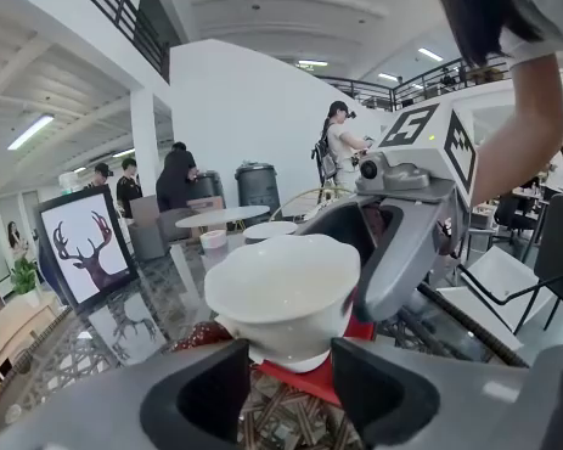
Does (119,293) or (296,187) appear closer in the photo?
(119,293)

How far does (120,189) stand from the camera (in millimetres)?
2254

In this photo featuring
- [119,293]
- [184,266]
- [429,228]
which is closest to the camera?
[429,228]

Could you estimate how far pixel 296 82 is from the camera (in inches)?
108.68

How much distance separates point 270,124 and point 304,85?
3.096 feet

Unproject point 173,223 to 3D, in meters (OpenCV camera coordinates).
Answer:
(-0.891, -0.031, 1.402)

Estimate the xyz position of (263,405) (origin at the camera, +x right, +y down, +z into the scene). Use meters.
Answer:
(-0.016, 0.140, 0.103)

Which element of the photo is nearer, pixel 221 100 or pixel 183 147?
pixel 183 147

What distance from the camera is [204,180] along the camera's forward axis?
7.986 ft

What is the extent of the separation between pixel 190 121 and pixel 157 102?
594mm

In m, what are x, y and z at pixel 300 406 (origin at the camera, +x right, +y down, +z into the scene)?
(0.014, 0.138, 0.100)

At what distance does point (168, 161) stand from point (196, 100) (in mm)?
1343

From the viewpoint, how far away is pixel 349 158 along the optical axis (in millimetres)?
1663

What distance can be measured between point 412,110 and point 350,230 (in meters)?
0.140

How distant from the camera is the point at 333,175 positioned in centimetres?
177.4

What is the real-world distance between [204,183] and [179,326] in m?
2.514

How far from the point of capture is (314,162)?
3.056 meters

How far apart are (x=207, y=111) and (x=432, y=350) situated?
11.417 feet

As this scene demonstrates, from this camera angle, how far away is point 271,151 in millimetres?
2928

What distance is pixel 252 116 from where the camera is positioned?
2.775 metres

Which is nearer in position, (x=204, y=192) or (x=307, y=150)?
(x=204, y=192)

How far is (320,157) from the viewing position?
5.795ft

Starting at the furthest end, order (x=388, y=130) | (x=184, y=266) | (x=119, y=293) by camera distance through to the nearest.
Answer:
1. (x=184, y=266)
2. (x=119, y=293)
3. (x=388, y=130)
